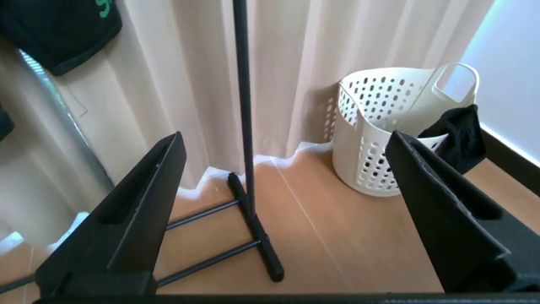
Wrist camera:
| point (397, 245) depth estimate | 86.9 cm |
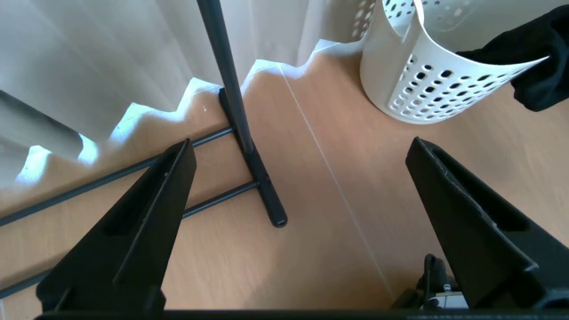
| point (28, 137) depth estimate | 61.7 cm |
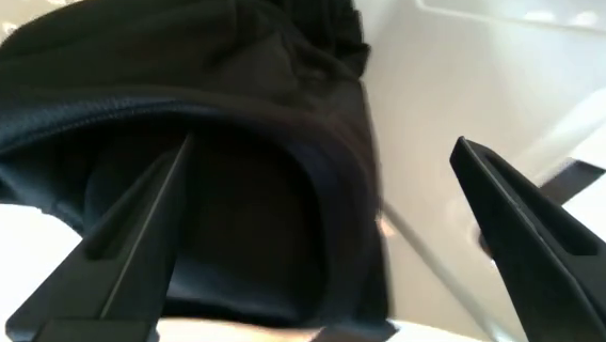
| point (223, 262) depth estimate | 14.3 cm |
